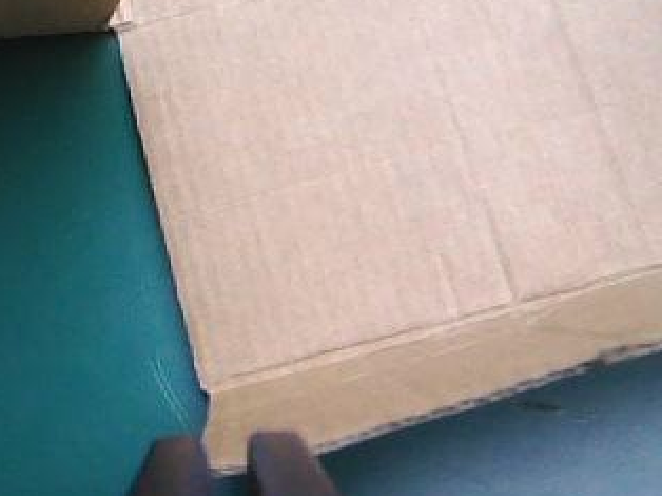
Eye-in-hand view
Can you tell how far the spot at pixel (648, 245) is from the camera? About 0.264 metres
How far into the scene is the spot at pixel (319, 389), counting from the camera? About 0.245 metres
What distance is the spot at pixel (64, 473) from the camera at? About 0.241 metres
